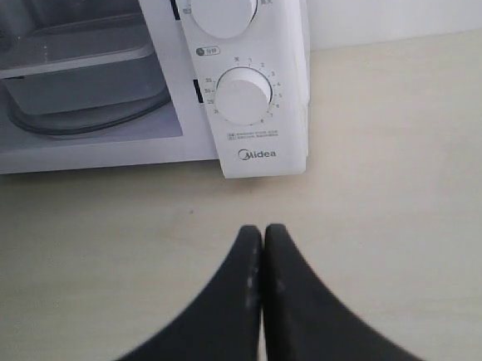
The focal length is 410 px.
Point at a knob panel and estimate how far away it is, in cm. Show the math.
Pixel: (241, 95)
Edges: (234, 125), (250, 69)
Size in pixels = √((250 - 234)² + (125 - 69)²) = 58 px
Real size ≈ 4.9 cm
Depth = focal length × real size / size in pixels = 410 × 4.9 / 58 = 34.6 cm
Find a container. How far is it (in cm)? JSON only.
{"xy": [79, 75], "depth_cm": 47.3}
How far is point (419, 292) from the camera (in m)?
0.295
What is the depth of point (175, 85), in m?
0.385
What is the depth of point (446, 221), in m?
0.343
